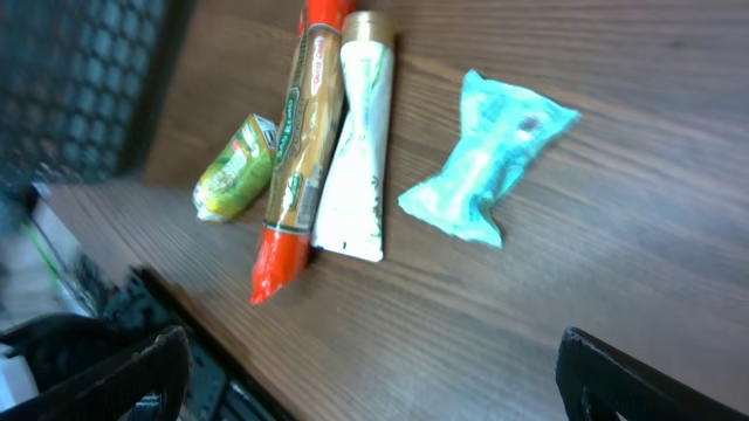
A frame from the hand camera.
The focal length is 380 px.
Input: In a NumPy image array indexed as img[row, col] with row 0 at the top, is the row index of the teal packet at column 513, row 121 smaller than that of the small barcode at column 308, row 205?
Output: yes
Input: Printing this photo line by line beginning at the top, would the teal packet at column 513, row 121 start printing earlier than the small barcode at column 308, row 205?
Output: yes
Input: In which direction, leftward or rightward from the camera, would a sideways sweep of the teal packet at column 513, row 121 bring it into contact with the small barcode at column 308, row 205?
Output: leftward
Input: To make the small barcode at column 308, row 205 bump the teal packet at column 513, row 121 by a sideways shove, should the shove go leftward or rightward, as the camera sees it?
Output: rightward
